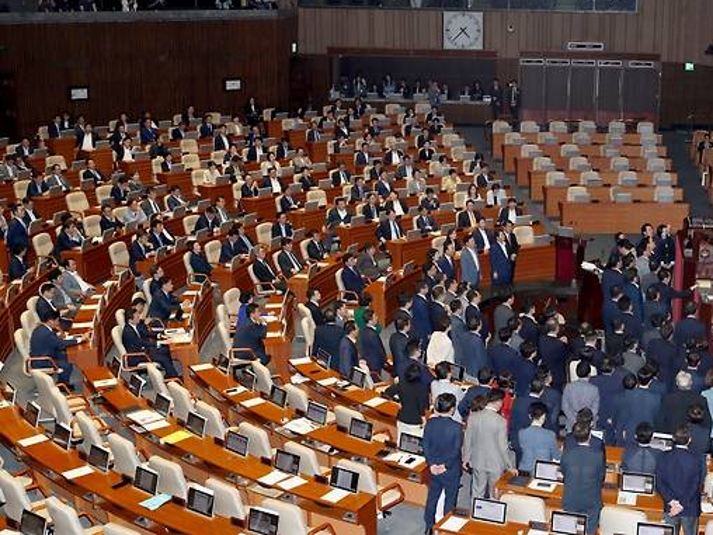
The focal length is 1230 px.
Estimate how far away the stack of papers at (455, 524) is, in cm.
1025.0
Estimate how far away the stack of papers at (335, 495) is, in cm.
1069.5
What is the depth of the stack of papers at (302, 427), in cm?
1238.3
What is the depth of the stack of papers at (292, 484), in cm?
1091.4
